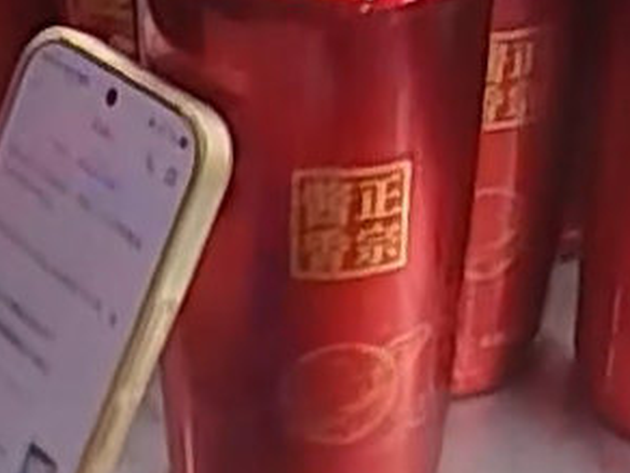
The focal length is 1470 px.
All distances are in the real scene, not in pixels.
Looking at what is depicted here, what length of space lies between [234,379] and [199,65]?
0.085 metres

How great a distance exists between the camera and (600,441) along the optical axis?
1.480 ft

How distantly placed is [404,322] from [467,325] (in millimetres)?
90

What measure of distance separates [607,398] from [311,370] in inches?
5.06

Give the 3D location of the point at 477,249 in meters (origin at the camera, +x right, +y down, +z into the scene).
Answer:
(0.048, 0.004, 0.432)

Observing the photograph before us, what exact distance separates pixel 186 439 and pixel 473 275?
10.1cm

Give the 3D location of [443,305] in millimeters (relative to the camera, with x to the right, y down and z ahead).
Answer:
(32, 17, 370)

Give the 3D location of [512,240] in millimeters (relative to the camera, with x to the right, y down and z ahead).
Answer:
(59, 1, 438)

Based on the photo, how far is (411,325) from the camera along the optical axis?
14.34 inches

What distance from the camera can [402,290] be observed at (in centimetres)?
35.8

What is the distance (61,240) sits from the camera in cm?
34.3

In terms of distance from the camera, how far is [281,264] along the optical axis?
34.6 cm

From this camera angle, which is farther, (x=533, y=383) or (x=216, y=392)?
(x=533, y=383)

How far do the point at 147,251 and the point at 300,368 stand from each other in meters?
0.056

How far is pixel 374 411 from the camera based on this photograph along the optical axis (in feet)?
1.223

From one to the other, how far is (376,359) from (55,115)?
9.8 cm

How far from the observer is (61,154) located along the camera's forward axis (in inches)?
13.63

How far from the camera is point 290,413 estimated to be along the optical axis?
1.217 ft

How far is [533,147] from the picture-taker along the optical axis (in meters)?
0.425

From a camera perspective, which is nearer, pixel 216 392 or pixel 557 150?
pixel 216 392
